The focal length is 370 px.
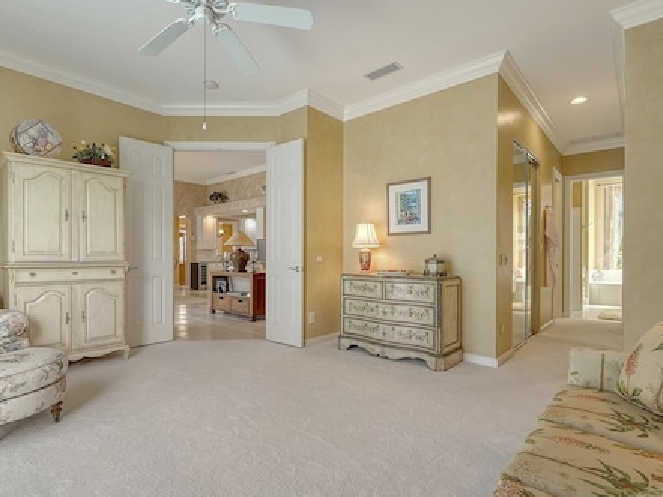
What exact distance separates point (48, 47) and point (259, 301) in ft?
13.9

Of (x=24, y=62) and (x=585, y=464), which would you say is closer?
(x=585, y=464)

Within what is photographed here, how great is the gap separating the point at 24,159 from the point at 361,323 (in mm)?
3429

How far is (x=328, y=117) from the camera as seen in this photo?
465 centimetres

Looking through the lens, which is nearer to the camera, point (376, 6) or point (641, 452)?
point (641, 452)

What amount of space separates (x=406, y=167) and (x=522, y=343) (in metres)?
2.48

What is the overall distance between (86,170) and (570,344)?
219 inches

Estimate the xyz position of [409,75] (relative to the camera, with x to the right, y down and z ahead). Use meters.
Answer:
(0.79, -1.79, 3.95)

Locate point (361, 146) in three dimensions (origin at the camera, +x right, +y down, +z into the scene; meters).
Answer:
(0.35, -1.26, 4.68)

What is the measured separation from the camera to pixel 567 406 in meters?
1.58

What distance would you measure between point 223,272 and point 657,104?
19.3ft

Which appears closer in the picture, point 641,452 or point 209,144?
point 641,452

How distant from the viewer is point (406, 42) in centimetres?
334

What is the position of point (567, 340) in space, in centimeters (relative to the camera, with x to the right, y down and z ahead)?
(292, 115, 484)

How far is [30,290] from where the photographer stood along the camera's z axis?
9.85ft

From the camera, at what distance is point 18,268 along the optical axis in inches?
116

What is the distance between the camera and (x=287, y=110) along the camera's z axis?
179 inches

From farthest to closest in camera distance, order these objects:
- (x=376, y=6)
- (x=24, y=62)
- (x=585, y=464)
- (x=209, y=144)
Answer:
1. (x=209, y=144)
2. (x=24, y=62)
3. (x=376, y=6)
4. (x=585, y=464)

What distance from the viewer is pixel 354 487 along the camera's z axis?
1701 millimetres

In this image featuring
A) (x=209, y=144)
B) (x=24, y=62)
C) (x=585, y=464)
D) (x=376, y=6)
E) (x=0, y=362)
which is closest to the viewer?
(x=585, y=464)

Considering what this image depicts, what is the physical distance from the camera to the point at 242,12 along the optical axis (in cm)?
220

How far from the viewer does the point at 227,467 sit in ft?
5.93

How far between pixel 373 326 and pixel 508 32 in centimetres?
289
